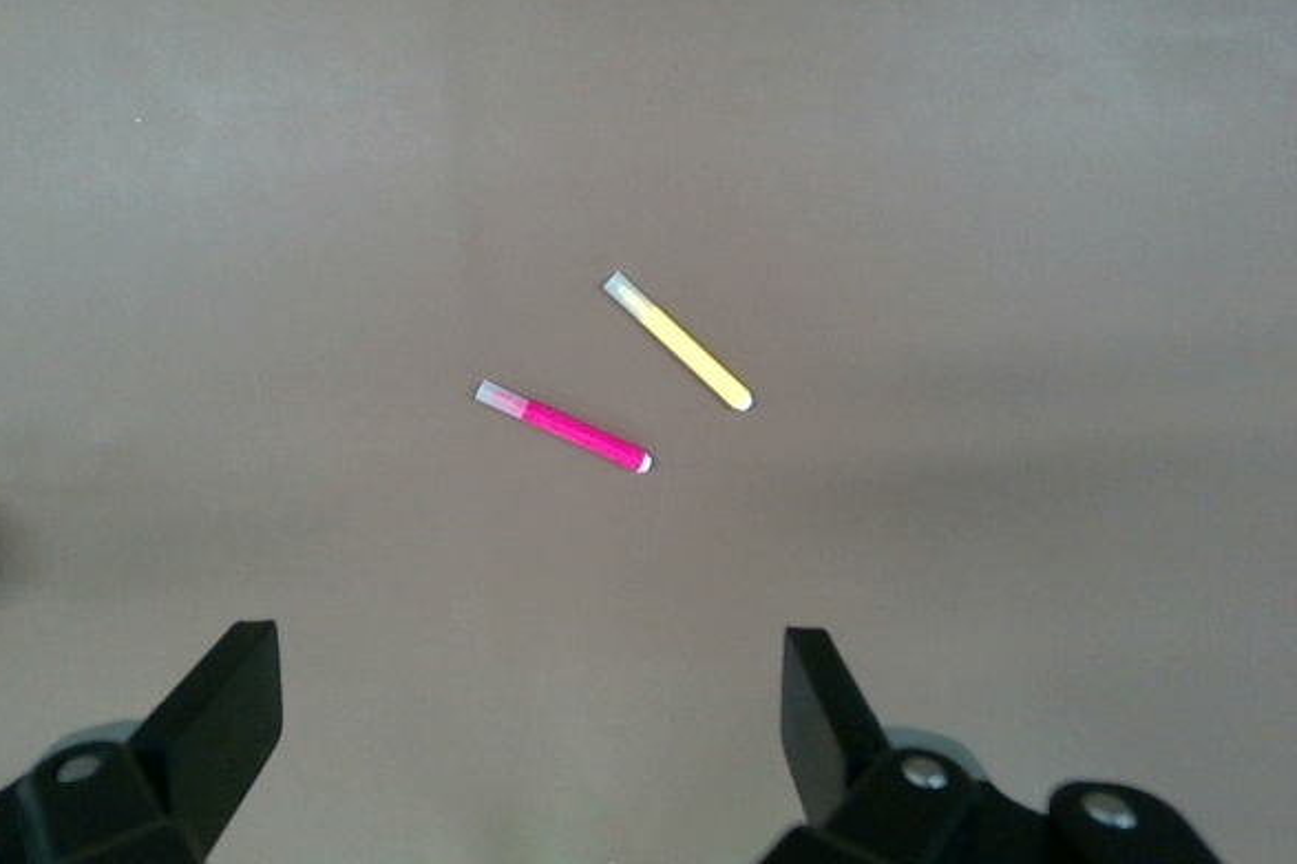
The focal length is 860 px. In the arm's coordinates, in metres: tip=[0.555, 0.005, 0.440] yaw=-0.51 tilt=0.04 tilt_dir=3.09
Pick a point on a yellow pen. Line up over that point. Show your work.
Yellow pen: pixel (679, 343)
Where the gripper would land: (594, 339)
Gap right in the image ≈ 0.059 m
Gap up in the image ≈ -0.003 m
Image right, in the arm's axes = (cos(yaw), sin(yaw)) = (cos(-0.51), sin(-0.51)) = (0.873, -0.488)
Image up, in the arm's axes = (-sin(yaw), cos(yaw)) = (0.488, 0.873)
Move = gap right * image right + gap up * image up = 0.059 * (0.873, -0.488) + (-0.003) * (0.488, 0.873) = (0.050, -0.031) m
New position = tip + move = (0.555, 0.005) + (0.050, -0.031) = (0.605, -0.026) m
Distance to move = sqrt(0.050^2 + (-0.031)^2) = 0.059 m
Lined up already (within 0.02 m)? 0.059 >= 0.02, so no
